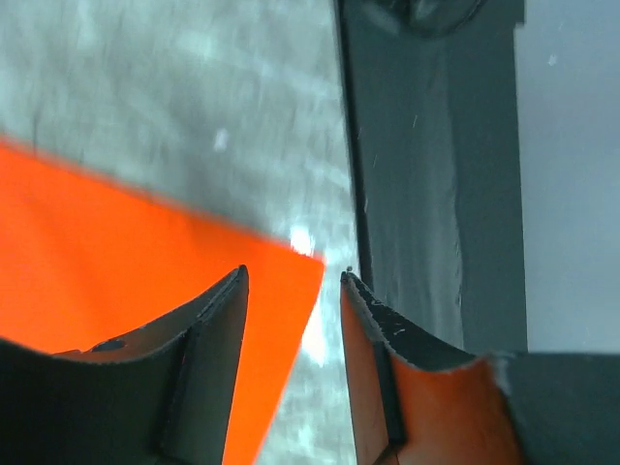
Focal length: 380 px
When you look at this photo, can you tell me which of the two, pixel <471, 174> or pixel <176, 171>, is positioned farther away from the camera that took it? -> pixel <471, 174>
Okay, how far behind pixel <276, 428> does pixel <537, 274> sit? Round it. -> 4 cm
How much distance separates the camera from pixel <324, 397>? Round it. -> 25 cm
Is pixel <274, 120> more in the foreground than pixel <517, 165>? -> yes
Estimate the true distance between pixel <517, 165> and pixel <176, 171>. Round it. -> 22 cm
